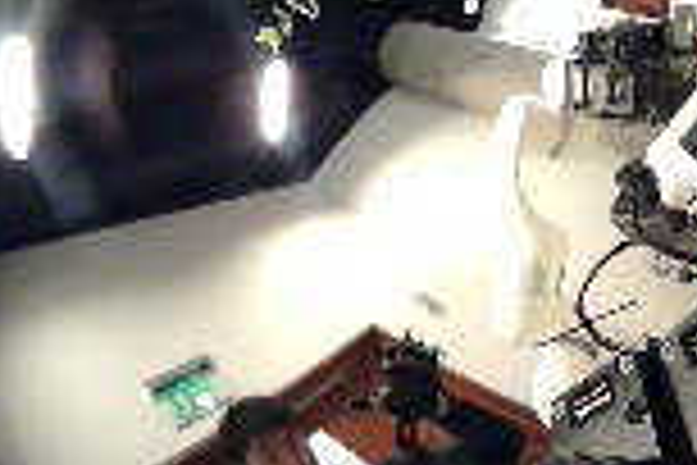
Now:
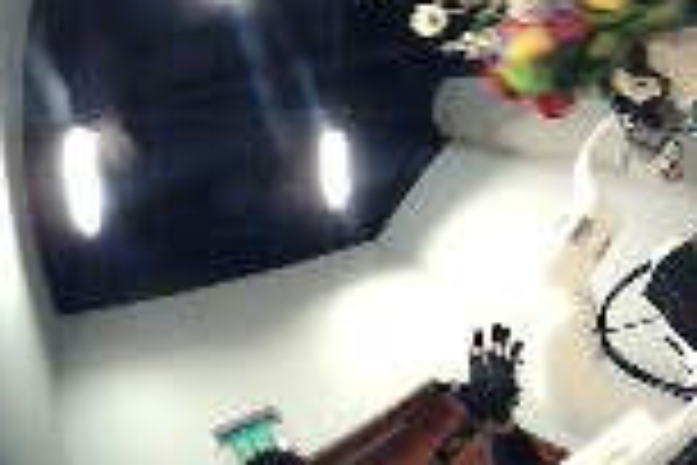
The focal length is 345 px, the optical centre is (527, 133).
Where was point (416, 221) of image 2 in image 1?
[352, 165]
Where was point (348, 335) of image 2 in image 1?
[283, 279]
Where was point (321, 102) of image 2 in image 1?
[270, 28]
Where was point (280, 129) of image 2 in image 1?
[228, 54]
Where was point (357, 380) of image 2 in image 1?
[295, 327]
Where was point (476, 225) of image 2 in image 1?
[416, 175]
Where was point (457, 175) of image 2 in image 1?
[397, 122]
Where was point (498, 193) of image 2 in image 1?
[441, 145]
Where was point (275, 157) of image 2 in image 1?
[220, 83]
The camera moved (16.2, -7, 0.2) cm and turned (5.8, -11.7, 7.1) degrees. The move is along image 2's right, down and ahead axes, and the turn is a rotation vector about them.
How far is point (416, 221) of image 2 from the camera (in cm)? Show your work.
In image 1: (352, 165)
Lens distortion: too large to triangulate
Depth by eye ≈ 319.0 cm
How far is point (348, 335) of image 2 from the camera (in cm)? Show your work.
In image 1: (283, 279)
Lens distortion: too large to triangulate
Depth by eye ≈ 177.9 cm
